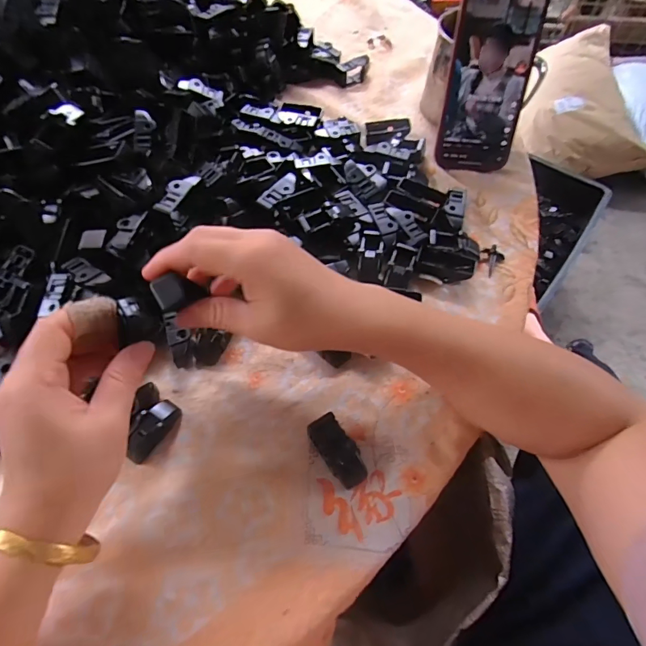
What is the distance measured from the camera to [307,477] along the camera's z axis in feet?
0.931

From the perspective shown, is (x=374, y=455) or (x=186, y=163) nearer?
(x=374, y=455)

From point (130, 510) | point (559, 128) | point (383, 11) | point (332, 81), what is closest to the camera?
point (130, 510)

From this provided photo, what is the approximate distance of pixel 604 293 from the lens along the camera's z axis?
1219 mm

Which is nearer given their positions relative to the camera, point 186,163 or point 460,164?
point 186,163

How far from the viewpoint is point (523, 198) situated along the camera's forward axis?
0.409 m

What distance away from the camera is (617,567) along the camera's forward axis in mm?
244

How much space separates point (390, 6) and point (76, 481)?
69.2 centimetres

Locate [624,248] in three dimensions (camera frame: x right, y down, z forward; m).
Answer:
(0.871, -0.215, 1.188)

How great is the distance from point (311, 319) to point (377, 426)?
11.7 cm

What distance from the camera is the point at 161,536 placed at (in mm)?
264

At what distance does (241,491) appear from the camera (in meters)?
0.278

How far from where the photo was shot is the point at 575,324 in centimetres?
114.2

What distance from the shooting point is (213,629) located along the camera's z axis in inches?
9.53

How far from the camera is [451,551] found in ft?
1.942

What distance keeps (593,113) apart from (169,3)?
47.84 inches

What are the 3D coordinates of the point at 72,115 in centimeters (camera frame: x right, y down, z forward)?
(-21.2, -17.4, 33.6)

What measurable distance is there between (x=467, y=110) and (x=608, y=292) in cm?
108.6

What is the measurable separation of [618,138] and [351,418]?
1.248 metres

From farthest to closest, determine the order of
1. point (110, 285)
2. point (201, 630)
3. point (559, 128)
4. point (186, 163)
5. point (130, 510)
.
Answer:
point (559, 128), point (186, 163), point (110, 285), point (130, 510), point (201, 630)

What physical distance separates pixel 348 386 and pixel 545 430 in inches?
5.39

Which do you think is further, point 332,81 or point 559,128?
point 559,128

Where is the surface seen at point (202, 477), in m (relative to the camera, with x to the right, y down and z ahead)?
(-0.084, 0.108, 0.282)
